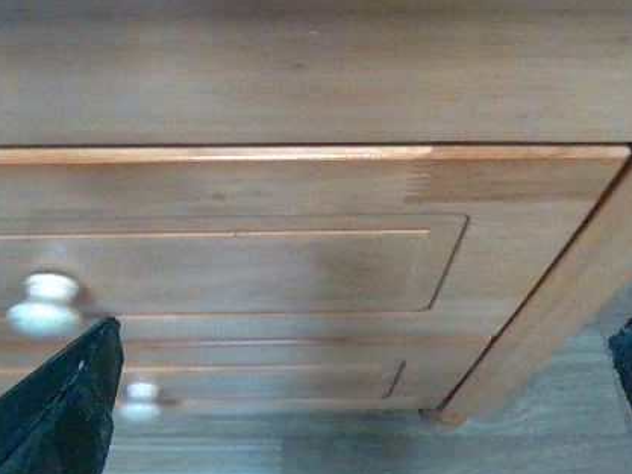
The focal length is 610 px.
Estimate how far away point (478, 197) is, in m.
0.180
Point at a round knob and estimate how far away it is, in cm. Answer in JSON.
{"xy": [44, 315], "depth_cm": 20.8}
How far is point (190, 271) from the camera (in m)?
0.218
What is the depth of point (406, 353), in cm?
30.1
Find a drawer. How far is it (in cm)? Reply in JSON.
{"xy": [411, 240], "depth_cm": 20.0}
